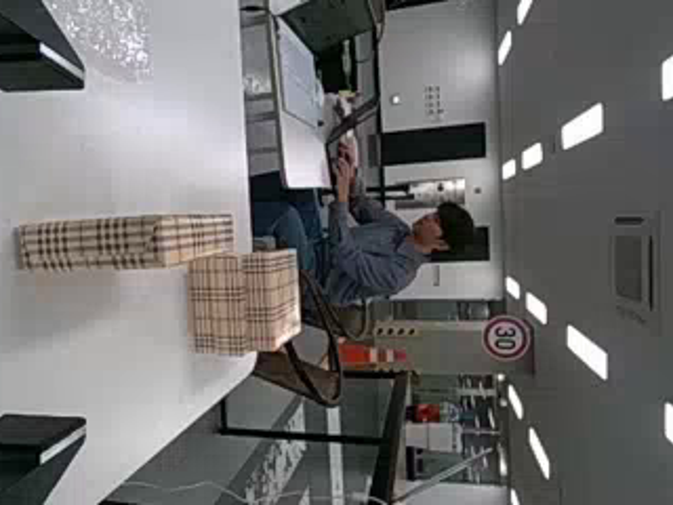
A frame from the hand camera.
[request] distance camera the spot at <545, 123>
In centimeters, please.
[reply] approximately 574.9 cm
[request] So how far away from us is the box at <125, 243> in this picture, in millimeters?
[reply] approximately 254 mm
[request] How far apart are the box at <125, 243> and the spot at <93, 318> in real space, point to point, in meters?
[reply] approximately 0.121 m
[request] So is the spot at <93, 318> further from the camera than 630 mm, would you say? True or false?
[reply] false
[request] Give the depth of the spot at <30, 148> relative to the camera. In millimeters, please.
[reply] approximately 286 mm
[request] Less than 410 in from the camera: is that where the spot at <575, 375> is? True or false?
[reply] true
